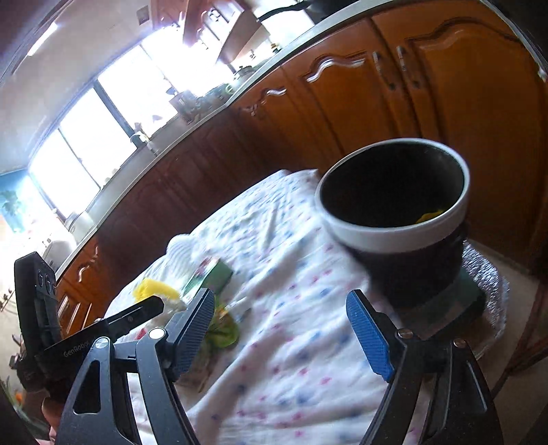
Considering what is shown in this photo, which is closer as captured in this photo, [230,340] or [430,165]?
[230,340]

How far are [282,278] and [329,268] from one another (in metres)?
0.059

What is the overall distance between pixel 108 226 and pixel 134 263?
1.263 ft

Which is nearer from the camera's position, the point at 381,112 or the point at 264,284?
the point at 264,284

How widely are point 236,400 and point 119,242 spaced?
1.729m

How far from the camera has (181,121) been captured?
1.609 m

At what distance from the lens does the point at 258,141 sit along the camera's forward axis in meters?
1.434

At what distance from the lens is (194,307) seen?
97 millimetres

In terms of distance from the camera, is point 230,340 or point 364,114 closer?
point 230,340

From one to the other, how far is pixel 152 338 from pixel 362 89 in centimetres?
66.5

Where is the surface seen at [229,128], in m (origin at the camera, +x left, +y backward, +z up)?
(0.370, -1.431, 0.808)

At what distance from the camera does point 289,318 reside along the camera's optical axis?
19.6 centimetres

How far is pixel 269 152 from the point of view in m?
1.443

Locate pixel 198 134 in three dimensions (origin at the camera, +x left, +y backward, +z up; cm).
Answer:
(59.3, -135.4, 74.5)

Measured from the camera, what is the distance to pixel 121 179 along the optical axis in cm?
164.0

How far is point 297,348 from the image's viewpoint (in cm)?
16.7

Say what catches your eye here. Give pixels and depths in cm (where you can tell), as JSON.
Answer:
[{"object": "bin", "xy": [394, 236], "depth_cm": 16.3}, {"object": "silvery mat", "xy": [486, 291]}]

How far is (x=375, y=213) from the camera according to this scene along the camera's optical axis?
1.062 ft
